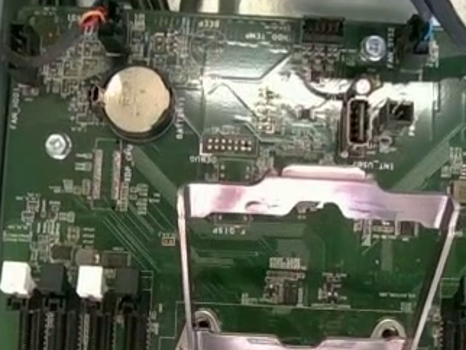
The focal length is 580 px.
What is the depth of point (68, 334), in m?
0.166
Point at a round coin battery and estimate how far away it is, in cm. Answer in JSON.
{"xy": [135, 103], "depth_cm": 16.8}
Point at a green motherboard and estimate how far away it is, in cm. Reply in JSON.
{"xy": [282, 77], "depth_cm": 17.6}
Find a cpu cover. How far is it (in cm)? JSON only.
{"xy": [311, 194], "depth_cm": 12.3}
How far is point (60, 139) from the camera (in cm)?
17.2
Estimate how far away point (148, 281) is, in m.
0.171
